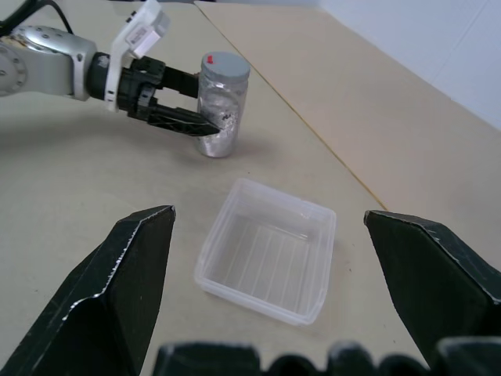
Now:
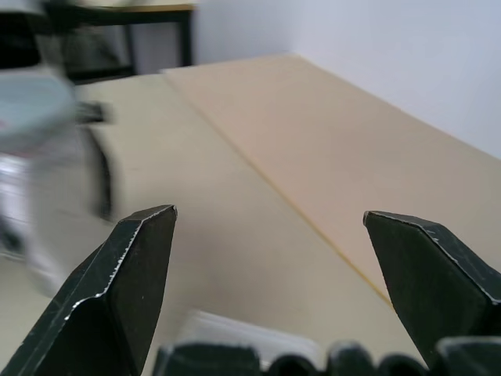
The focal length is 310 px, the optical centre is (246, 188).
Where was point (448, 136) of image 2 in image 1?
[452, 106]
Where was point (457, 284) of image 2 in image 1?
on the gripper
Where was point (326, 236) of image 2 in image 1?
[339, 163]
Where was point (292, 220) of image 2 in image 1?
[312, 146]
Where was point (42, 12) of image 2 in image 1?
out of view
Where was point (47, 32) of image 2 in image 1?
out of view
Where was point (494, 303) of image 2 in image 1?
on the gripper
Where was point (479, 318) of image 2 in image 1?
on the gripper
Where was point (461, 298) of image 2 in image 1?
on the gripper
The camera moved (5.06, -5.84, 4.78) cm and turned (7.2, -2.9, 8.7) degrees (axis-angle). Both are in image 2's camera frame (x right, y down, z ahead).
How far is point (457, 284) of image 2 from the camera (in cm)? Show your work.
Same point in image 1: it moves with the camera, so can't triangulate
Estimated depth: about 6.3 cm
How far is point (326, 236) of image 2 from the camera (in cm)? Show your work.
Same point in image 1: (339, 163)
Lens distortion: small
Corrected for the turn = (339, 163) rotated by (-7.2, 2.9, -8.7) degrees = (354, 187)
Shift in y = 187 - 236 = -49 px
Pixels from centre = 187 - 188 = -1 px
Depth = (focal length * move down - pixels from centre * move ahead) / shift = (310 * (-5.84) - (-1) * 4.78) / (-49) = (-1810.4 - (-4.78)) / (-49) = -1805.62 / (-49) = 36.8 cm
